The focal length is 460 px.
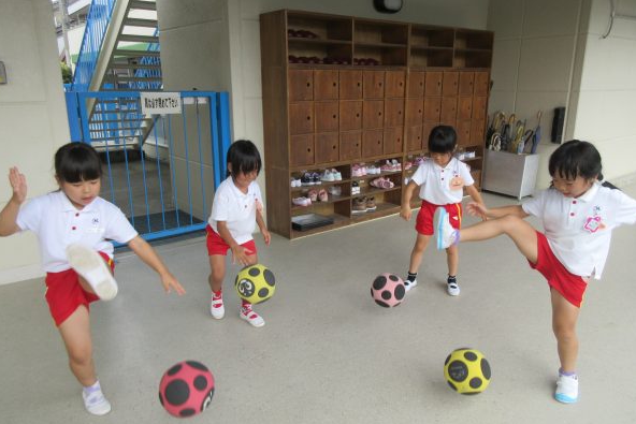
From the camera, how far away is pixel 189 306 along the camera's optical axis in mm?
3167

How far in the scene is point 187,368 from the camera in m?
1.92

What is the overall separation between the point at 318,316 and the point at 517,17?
5.42m

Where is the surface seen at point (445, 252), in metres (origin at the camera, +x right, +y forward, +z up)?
(1.15, 4.16, -0.37)

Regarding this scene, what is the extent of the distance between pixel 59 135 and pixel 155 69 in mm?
4476

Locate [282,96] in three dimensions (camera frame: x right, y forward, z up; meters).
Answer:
(-0.34, 4.31, 1.08)

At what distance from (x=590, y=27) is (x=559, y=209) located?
15.8 ft

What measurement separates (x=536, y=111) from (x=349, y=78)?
311 centimetres

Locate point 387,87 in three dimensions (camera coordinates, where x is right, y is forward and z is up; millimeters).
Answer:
(759, 5066, 1366)

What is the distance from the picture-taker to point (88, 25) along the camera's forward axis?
7.42m

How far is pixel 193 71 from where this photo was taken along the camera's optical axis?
15.8ft

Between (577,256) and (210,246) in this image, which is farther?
(210,246)

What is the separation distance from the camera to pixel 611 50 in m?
6.24

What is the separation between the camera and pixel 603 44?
238 inches

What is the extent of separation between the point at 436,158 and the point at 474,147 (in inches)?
143

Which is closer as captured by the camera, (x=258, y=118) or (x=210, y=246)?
(x=210, y=246)

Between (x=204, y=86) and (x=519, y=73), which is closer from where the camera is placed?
(x=204, y=86)

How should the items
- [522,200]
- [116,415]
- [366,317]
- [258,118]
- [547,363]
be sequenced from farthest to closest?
[522,200], [258,118], [366,317], [547,363], [116,415]

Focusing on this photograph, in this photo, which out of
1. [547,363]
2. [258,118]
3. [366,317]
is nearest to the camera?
[547,363]

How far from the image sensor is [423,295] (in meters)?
3.33

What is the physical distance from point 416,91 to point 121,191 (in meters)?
4.37

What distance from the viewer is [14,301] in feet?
10.6

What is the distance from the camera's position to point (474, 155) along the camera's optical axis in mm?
6402
